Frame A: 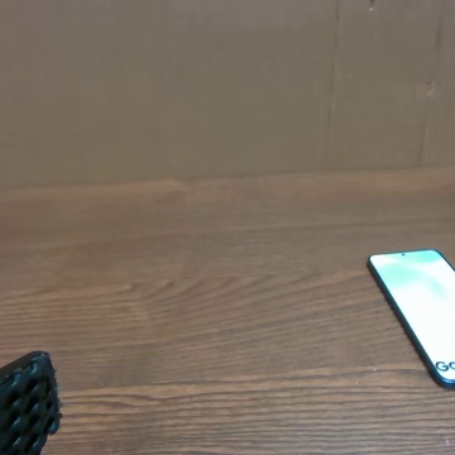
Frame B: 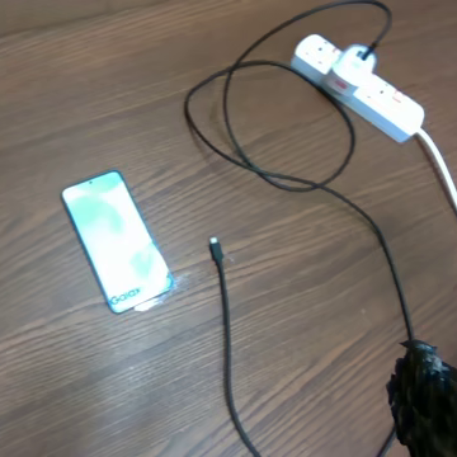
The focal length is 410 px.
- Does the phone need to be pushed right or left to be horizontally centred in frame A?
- Left
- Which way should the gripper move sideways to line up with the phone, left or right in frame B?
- Left
